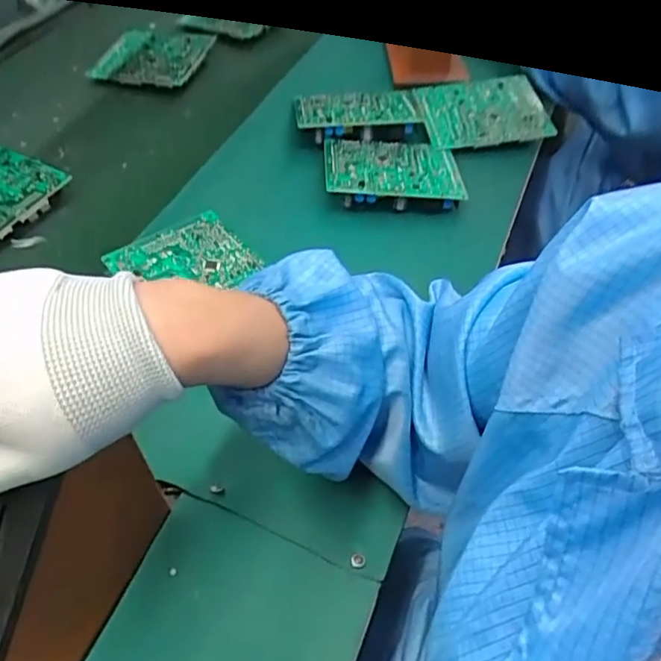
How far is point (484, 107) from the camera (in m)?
0.652
